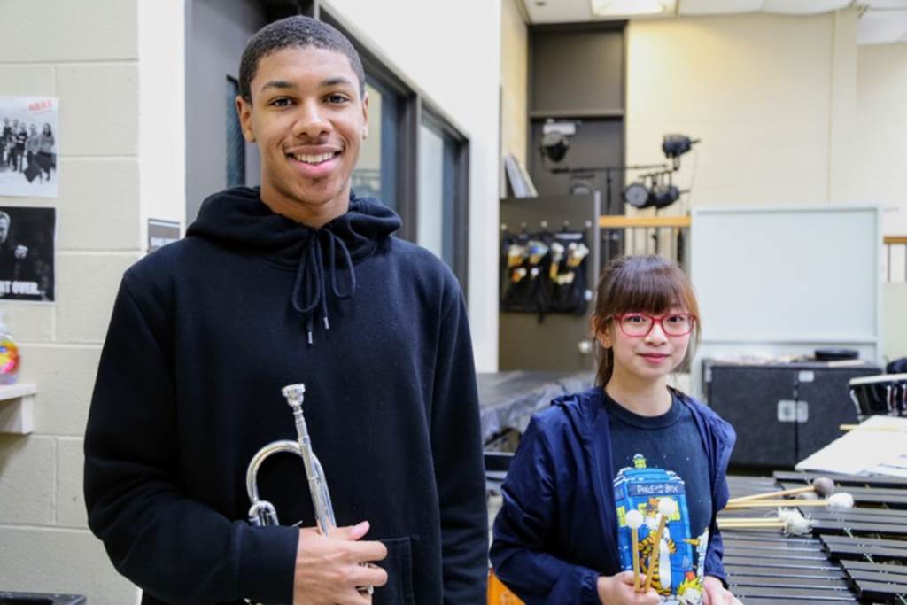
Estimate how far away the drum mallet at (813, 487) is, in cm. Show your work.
Endpoints: (729, 499), (835, 490)
Real size ≈ 27.3 cm
Size in pixels = √((835 − 729)² + (499 − 490)²) = 106 px
Focal length ≈ 790 px
Depth = focal length × real size / size in pixels = 790 × 27.3 / 106 = 203.5 cm
